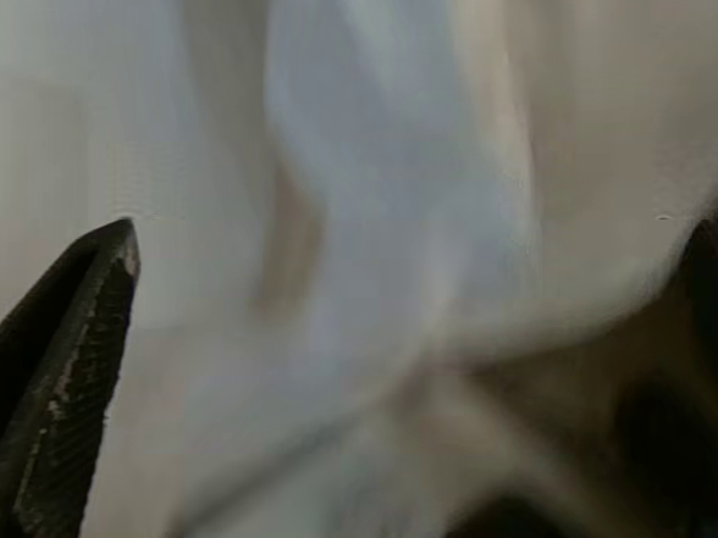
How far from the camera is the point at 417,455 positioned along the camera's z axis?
0.60 metres

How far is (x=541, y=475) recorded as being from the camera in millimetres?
608

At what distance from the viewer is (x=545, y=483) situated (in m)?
0.61

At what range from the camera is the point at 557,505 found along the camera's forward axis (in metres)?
0.60

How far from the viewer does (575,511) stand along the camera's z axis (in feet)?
1.99

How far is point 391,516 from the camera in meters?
0.57

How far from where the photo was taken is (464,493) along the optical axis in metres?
0.60
